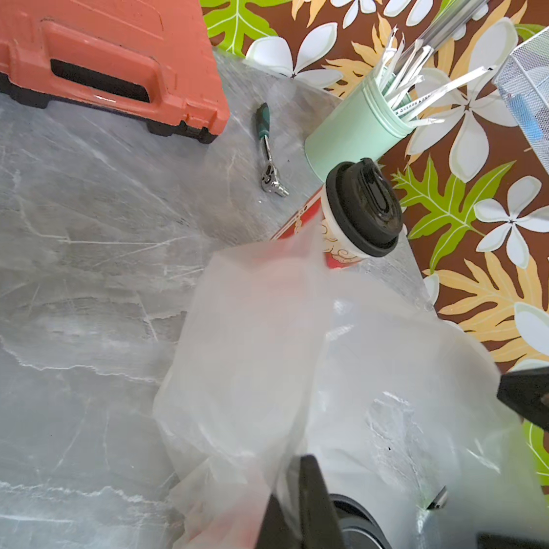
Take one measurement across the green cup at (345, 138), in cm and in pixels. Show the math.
True size ≈ 15.1 cm
Edge pixels: (311, 167), (388, 104)
Size in pixels = √((388 − 311)² + (167 − 104)²) = 99 px
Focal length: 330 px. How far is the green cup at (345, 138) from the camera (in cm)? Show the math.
Distance = focal length × true size ÷ size in pixels = 330 × 15.1 ÷ 99 = 50.3 cm
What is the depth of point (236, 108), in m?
0.498
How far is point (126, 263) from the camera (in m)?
0.320
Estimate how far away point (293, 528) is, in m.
0.068
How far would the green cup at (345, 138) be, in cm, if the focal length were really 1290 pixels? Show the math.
Distance = focal length × true size ÷ size in pixels = 1290 × 15.1 ÷ 99 = 196.8 cm
